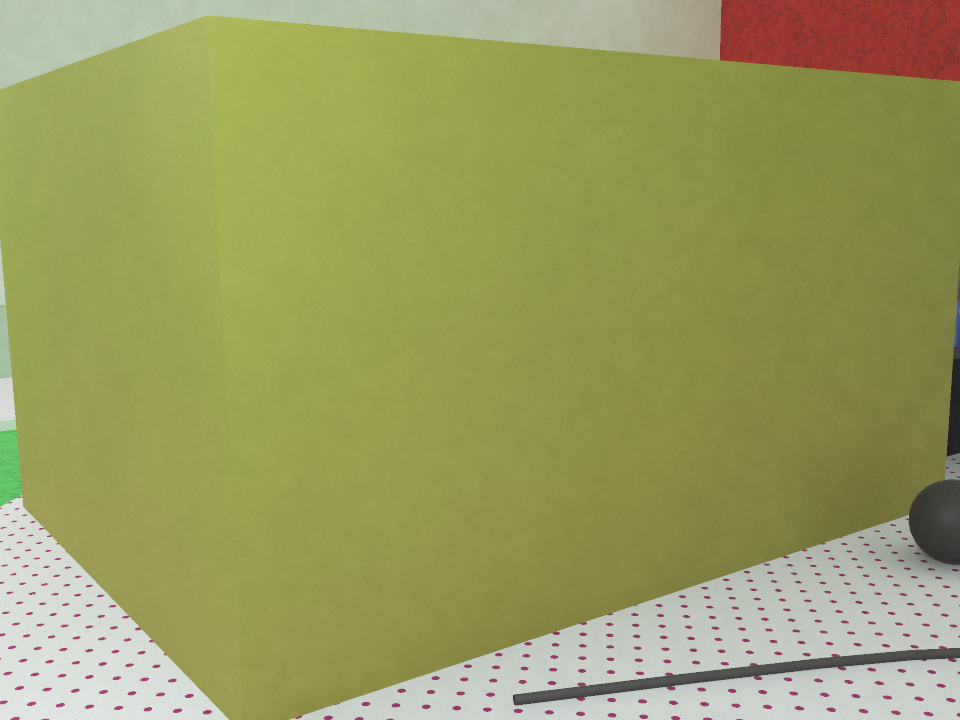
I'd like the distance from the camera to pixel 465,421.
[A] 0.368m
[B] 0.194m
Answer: [A]
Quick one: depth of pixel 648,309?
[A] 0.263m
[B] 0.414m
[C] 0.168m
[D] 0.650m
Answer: [B]
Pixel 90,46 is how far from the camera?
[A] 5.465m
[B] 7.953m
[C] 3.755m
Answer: [C]
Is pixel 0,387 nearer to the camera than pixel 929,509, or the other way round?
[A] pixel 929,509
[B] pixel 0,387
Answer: [A]
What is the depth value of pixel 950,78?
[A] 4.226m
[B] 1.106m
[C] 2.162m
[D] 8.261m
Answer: [A]
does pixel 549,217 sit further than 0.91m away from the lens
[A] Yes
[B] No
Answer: [B]
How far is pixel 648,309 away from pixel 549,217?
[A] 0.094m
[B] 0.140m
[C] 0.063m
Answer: [C]
